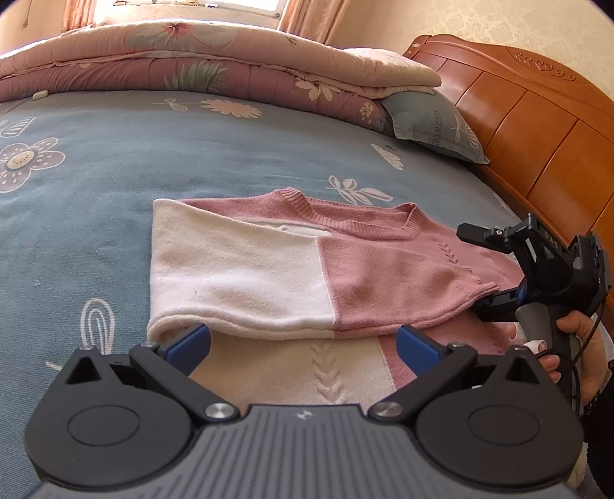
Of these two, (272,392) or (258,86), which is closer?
(272,392)

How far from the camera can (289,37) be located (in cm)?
64.8

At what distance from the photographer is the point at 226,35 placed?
22.89 inches

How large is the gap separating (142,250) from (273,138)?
371mm

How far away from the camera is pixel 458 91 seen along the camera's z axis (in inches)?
39.64

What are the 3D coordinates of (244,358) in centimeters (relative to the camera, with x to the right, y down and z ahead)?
(-3.9, 6.5, 17.7)

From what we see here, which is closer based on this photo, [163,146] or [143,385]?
[143,385]

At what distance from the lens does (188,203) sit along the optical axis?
0.275 m

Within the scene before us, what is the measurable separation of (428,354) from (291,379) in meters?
0.102

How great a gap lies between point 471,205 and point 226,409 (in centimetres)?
73.7

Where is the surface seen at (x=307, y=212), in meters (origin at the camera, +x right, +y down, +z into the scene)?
(0.005, -0.056, 0.343)

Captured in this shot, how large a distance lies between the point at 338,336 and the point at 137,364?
15.7cm

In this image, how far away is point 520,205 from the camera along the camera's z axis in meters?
0.759

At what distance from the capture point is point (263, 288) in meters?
0.226

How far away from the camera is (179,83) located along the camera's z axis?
62.0 centimetres

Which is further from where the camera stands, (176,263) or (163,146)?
(163,146)

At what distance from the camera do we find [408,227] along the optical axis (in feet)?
1.301

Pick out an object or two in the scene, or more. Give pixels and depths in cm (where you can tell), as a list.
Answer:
- blue flowered bedsheet (96, 191): 25.5 cm
- folded pink flowered quilt (191, 65): 60.4 cm
- grey-green pillow (433, 127): 77.9 cm
- wooden headboard (537, 114)
